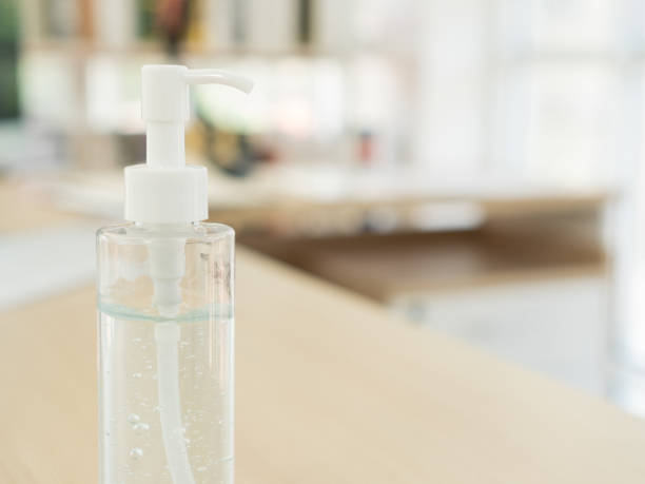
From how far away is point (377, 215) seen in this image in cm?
329

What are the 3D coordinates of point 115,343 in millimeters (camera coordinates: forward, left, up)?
(317, 83, -41)

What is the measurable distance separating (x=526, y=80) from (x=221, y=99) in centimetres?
125

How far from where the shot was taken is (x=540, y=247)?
6.67ft

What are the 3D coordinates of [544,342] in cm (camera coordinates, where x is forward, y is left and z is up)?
(177, -50, -23)

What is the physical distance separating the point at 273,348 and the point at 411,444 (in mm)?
184

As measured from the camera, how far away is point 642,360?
2773 millimetres

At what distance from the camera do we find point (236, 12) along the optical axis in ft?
9.29

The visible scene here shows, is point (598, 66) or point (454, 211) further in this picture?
point (454, 211)

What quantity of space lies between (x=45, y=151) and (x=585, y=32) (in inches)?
77.2

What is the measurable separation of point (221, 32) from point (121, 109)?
471mm

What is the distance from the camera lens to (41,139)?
8.59ft

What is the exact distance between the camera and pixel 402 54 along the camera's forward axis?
3.60 meters

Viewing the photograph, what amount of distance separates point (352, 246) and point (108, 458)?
67.3 inches

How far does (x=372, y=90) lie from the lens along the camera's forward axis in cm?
359

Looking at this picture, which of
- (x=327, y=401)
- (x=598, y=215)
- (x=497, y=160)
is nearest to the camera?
(x=327, y=401)

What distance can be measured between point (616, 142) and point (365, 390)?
260cm

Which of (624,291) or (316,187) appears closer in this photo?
(316,187)

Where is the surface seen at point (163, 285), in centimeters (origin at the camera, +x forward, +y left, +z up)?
(31, 6, -2)

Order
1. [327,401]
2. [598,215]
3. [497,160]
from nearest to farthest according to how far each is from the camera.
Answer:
[327,401] < [598,215] < [497,160]

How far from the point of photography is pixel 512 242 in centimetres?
209

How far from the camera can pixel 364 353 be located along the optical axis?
0.56 m

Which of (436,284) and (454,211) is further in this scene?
(454,211)
